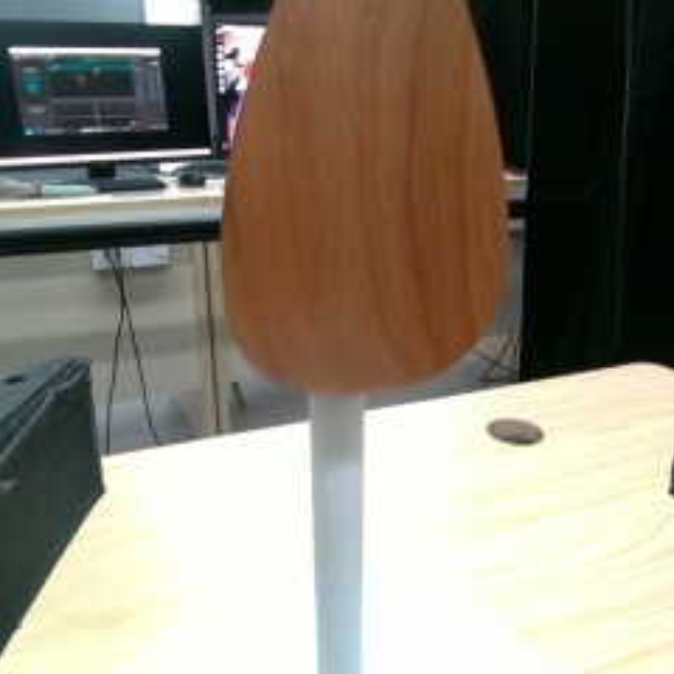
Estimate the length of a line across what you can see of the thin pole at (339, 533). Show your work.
Real size: about 1.8 cm
Edge pixels: (313, 533), (363, 533)
Size in pixels = 363 - 313 = 50 px
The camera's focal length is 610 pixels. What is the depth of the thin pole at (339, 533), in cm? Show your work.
Distance = focal length * real size / size in pixels = 610 * 1.8 / 50 = 22.0 cm
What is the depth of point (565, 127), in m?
1.413
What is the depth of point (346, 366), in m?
0.161
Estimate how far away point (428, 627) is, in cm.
33.8
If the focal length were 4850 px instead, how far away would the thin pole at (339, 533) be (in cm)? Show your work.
Distance = focal length * real size / size in pixels = 4850 * 1.8 / 50 = 174.6 cm
